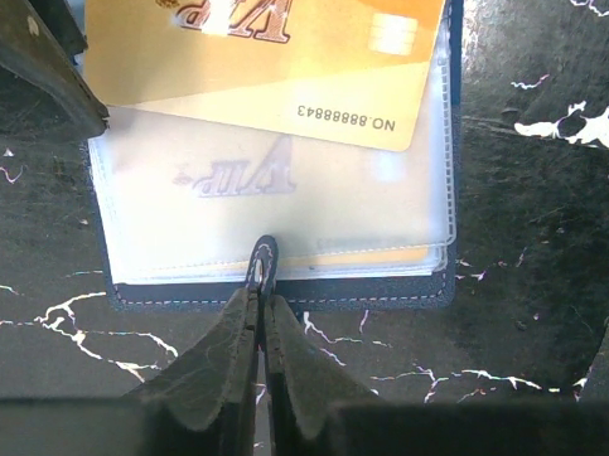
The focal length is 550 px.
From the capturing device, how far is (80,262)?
167mm

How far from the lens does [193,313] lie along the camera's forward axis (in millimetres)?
171

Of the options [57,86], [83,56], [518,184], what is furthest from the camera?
[518,184]

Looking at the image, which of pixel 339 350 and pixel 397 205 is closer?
pixel 397 205

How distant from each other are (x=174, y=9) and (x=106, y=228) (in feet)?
0.21

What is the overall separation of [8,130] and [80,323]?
0.278 feet

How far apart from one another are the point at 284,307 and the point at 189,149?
2.01 inches

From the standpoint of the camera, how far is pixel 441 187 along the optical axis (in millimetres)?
148

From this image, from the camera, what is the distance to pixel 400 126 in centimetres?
14.1

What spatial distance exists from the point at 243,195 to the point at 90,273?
0.06 m

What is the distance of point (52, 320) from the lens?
174 mm

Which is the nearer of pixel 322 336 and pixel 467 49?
pixel 467 49

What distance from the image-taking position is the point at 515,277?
167 millimetres

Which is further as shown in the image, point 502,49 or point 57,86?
point 502,49

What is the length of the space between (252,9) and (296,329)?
7.7 cm

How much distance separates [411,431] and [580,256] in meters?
0.15

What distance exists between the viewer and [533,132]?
15.3cm

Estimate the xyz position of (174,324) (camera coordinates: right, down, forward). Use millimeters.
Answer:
(-42, 31, 174)

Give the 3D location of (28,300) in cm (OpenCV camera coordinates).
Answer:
(-9.1, 2.4, 17.2)

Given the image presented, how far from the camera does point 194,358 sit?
0.10m

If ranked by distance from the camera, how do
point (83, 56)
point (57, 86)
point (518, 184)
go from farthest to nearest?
point (518, 184)
point (83, 56)
point (57, 86)

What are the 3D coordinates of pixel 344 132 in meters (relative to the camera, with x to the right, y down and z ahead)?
(0.010, -0.024, 0.141)

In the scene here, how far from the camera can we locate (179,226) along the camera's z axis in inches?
6.02
